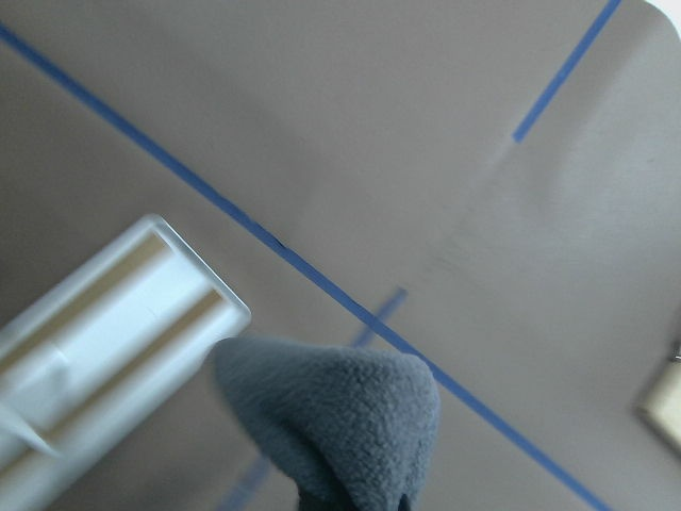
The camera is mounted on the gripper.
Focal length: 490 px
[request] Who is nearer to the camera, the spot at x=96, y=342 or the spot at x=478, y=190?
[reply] the spot at x=96, y=342
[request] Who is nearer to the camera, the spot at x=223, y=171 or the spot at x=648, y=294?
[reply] the spot at x=223, y=171
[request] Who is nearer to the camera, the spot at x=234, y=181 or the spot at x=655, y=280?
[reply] the spot at x=234, y=181
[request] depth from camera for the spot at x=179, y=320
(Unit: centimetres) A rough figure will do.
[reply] 38 cm
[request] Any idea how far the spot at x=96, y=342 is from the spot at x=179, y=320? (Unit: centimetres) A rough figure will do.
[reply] 6 cm
